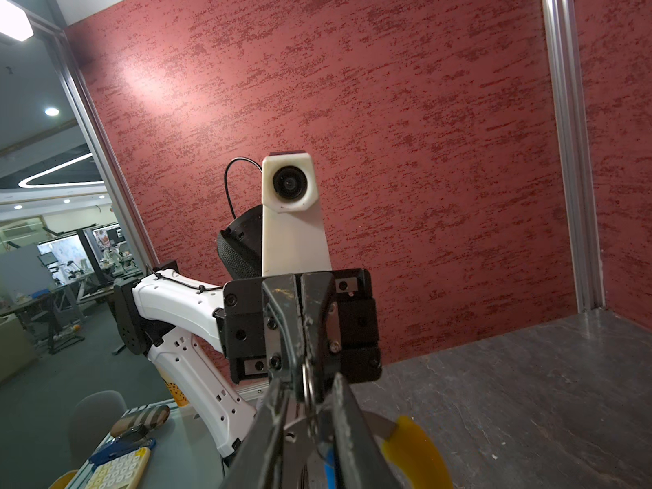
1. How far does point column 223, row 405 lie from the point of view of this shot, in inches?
16.6in
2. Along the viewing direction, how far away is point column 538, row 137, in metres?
0.646m
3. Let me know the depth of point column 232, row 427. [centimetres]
41.0cm
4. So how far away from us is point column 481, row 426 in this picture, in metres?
0.505m
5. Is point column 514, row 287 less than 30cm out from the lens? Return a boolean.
False
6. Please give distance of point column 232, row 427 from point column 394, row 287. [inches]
18.4in
